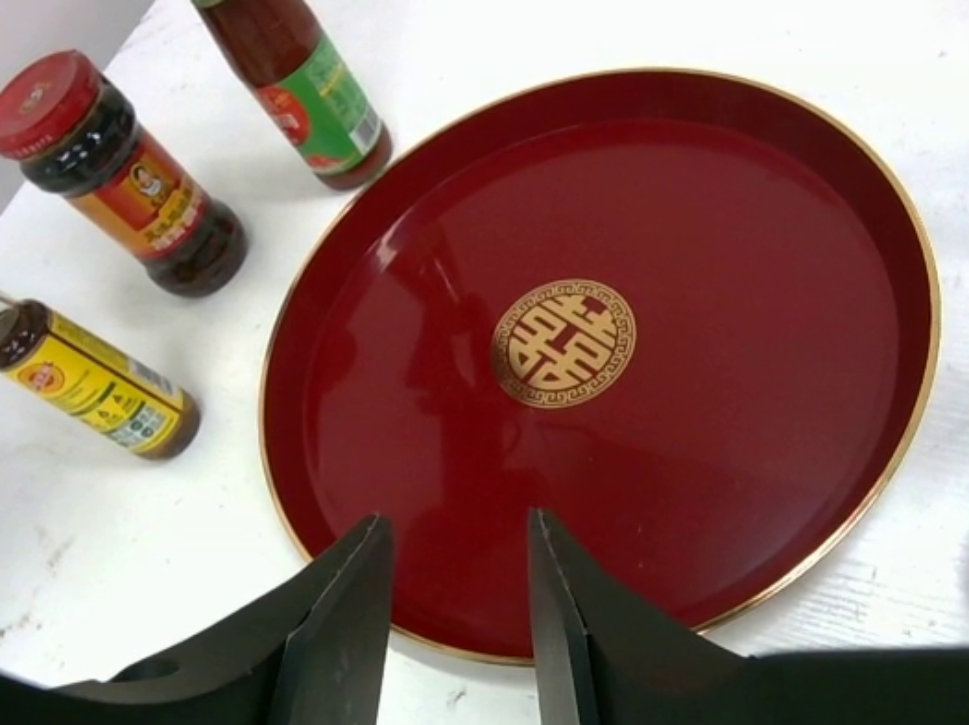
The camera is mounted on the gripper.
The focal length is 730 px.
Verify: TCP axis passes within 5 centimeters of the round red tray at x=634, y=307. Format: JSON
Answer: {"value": false}
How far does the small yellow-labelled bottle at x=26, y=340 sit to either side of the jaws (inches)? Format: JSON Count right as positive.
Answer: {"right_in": -7.8}
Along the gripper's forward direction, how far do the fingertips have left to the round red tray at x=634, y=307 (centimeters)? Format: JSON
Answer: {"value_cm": 17.9}
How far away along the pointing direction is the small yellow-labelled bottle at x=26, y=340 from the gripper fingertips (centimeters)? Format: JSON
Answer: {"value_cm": 16.0}
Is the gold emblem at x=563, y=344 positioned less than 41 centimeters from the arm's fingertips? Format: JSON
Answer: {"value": true}
